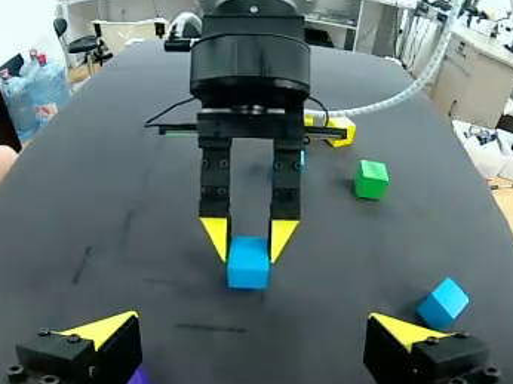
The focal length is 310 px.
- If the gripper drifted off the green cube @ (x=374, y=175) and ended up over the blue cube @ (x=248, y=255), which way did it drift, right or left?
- left
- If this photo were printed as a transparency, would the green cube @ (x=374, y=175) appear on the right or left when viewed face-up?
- right
